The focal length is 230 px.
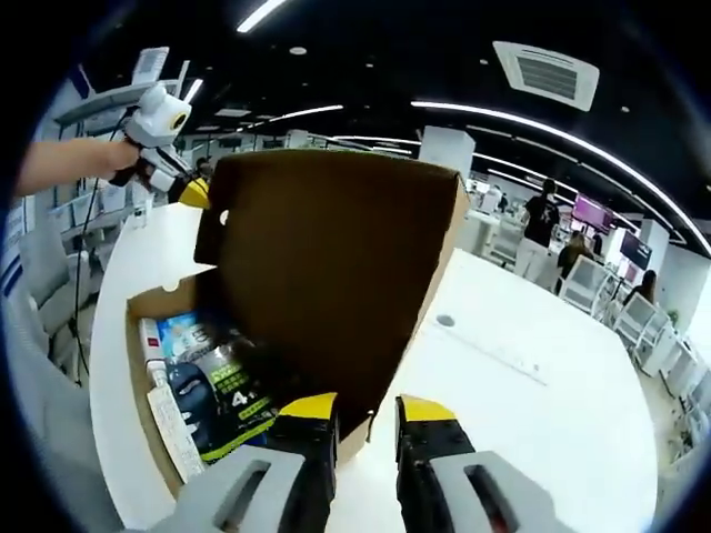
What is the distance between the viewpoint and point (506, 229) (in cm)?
247.3

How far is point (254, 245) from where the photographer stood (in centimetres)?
23.1

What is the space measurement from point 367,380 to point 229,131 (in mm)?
6991

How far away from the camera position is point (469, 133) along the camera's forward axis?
4.32 m

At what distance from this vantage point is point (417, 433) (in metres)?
0.07

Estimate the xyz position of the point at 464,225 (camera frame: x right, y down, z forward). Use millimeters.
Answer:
(1293, -777, 2801)

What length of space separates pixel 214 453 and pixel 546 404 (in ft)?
1.43

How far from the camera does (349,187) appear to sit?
161 mm

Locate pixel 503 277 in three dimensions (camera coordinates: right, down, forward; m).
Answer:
(0.508, -0.032, 0.758)

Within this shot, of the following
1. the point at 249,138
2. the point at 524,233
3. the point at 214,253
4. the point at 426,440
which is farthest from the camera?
the point at 249,138

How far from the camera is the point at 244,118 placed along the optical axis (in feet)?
14.33

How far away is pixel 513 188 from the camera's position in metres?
4.97

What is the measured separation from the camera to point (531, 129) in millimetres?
2881

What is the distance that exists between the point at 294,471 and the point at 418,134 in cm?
629.0

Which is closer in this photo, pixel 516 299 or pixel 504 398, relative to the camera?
pixel 504 398

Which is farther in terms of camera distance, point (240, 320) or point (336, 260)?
point (240, 320)

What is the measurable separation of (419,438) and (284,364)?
168mm

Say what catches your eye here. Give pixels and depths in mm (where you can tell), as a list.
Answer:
- white tube (172, 416)
- shoe box (333, 255): 175 mm
